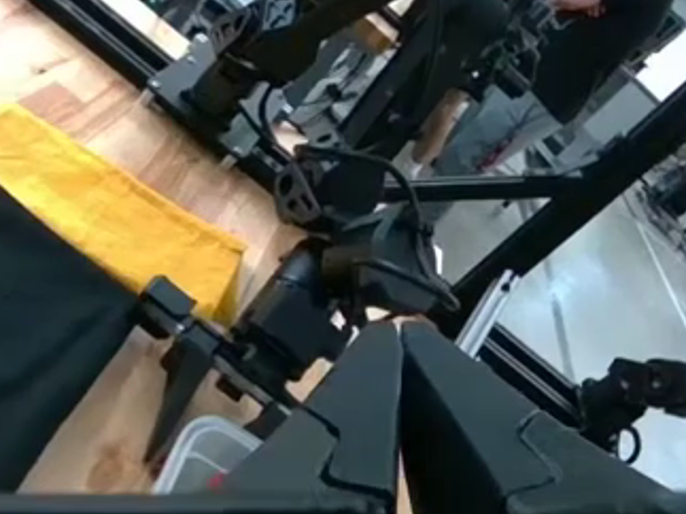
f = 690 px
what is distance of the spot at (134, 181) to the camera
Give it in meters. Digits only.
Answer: 0.60
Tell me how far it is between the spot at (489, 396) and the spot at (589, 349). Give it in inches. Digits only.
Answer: 142
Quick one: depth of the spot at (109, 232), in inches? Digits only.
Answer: 21
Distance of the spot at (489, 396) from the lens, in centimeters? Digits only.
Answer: 8
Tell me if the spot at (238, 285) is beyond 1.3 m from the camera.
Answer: No
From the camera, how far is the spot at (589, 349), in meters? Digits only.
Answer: 3.44
